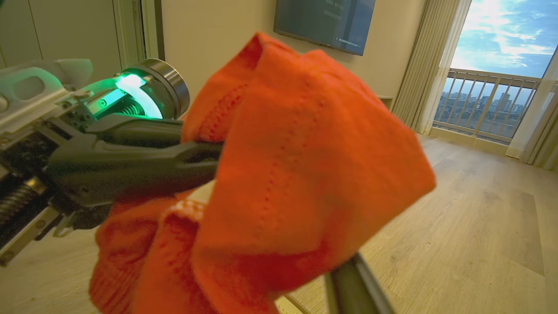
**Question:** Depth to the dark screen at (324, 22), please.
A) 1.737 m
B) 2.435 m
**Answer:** A

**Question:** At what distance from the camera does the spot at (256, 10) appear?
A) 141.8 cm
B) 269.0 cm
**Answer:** A

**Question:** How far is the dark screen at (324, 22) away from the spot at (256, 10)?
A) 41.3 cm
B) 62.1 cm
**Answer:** B

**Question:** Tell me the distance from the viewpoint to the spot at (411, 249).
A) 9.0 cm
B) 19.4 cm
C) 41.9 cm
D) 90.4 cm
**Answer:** D

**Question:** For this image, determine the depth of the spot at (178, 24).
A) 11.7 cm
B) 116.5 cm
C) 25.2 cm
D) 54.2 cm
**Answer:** B

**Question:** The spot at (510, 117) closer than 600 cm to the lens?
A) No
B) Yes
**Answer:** B

